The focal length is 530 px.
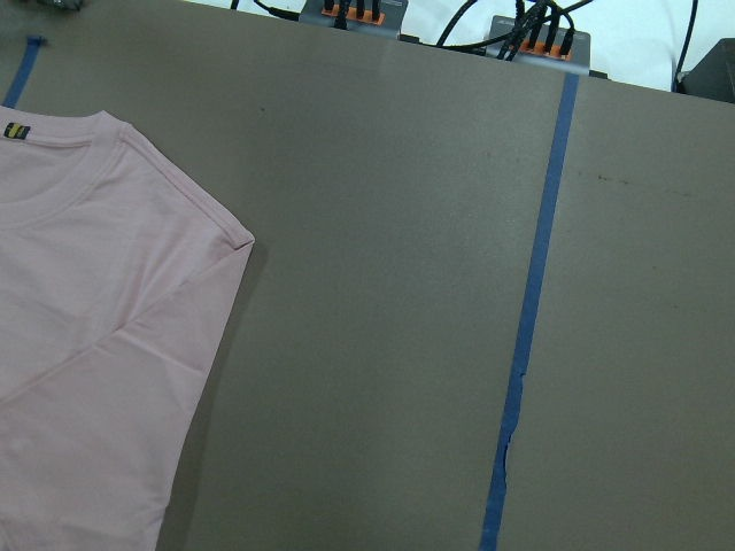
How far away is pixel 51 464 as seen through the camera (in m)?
0.331

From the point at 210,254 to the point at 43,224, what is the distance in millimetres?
122

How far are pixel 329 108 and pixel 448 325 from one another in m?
0.180

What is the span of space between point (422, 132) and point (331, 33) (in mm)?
107

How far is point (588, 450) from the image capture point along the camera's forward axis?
33.0cm

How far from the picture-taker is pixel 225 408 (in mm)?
340

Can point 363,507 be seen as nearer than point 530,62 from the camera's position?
Yes

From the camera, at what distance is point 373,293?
0.356 meters

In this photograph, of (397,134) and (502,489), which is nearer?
(502,489)

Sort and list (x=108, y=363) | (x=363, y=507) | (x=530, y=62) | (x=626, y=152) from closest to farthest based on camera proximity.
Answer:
(x=363, y=507)
(x=108, y=363)
(x=626, y=152)
(x=530, y=62)

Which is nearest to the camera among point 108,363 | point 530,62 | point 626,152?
point 108,363

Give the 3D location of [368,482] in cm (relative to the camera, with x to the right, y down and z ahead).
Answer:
(-0.1, 12.9, 32.8)

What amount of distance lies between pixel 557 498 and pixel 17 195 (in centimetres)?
41.6

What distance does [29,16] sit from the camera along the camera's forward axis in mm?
412

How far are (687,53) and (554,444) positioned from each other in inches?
16.00

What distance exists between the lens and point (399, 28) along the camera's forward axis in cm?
49.1

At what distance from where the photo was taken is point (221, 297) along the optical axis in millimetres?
357

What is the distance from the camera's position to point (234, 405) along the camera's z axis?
340 mm

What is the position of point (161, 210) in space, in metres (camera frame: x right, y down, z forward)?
(-0.145, -0.044, 0.372)

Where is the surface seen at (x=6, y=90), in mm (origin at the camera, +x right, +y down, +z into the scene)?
(-273, -138, 397)

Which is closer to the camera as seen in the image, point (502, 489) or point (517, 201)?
point (502, 489)

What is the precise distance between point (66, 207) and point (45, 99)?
0.090 m

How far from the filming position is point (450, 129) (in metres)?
0.384
